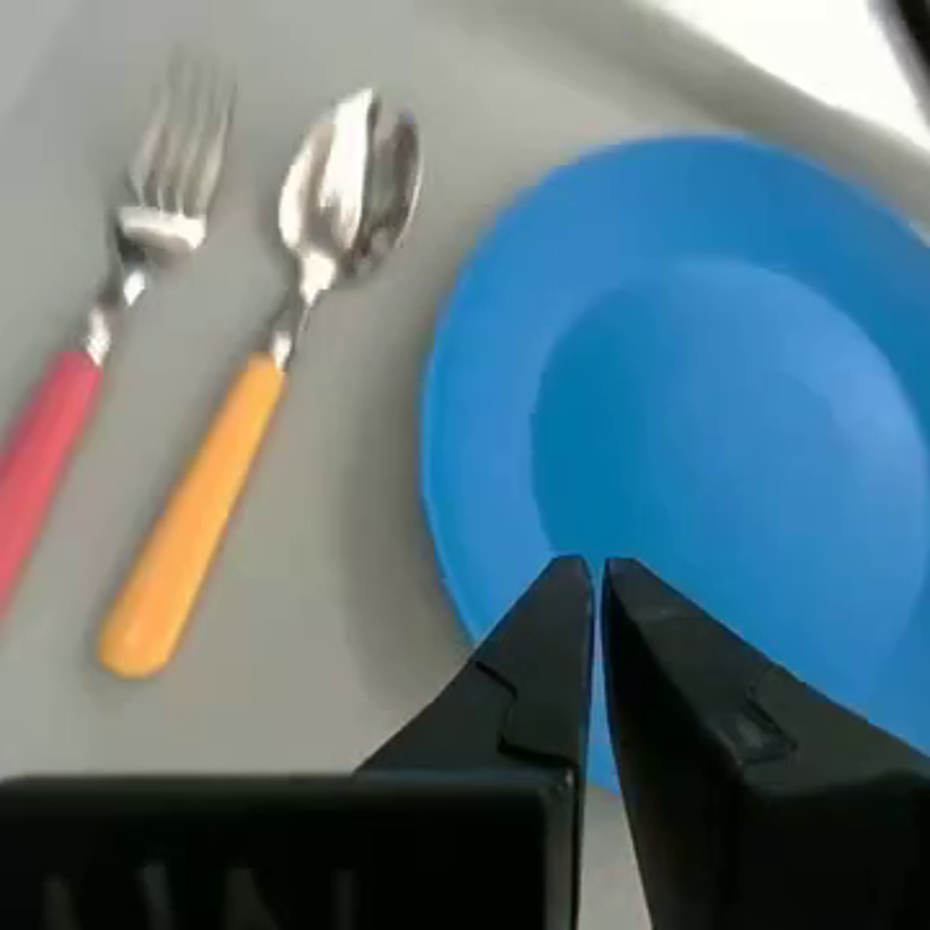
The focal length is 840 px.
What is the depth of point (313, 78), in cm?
28.4
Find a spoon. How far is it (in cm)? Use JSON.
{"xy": [350, 189], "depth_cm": 26.6}
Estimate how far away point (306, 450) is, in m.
0.254
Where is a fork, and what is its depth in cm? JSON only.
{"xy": [161, 218], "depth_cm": 25.4}
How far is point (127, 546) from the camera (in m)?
0.232
